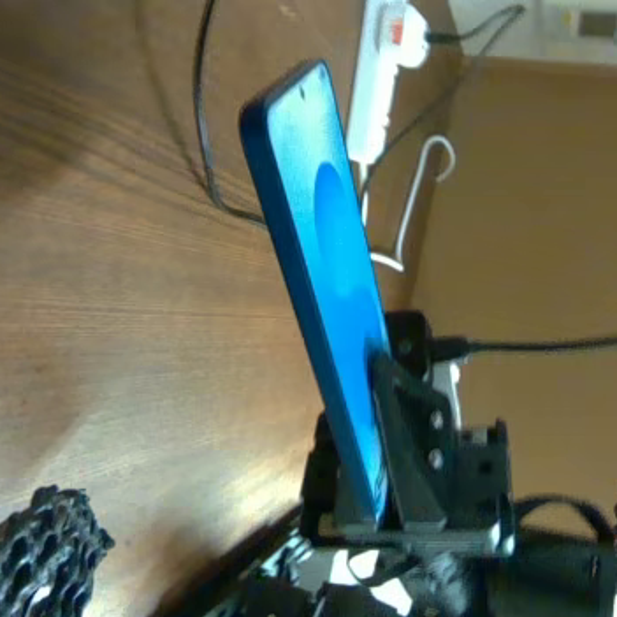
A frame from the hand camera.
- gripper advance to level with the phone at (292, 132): 0.09 m
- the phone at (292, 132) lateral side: left
